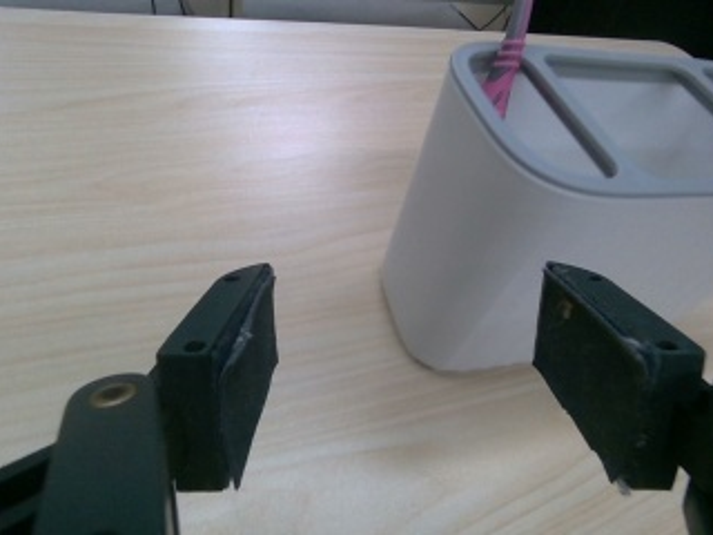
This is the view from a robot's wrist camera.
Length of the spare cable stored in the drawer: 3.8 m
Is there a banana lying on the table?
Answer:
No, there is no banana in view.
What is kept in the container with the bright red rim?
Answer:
The container's rim is grey, not red.
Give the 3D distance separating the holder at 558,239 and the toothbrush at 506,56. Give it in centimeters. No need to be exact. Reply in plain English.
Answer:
Straight-line distance, the holder at 558,239 to the toothbrush at 506,56: 7 centimeters.
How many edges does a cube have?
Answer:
A cube has 12 edges.
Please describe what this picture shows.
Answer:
A robot gripper with two dark jaws is over a light wood-grain table, near a pale container with a grey divided rim and a pink and grey stick-like item standing in it.
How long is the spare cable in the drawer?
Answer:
The spare cable in the drawer is 3.8 m long.
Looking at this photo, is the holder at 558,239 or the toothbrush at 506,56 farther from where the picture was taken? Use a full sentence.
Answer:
Between the holder at 558,239 and the toothbrush at 506,56, the object deeper in the scene is the toothbrush.
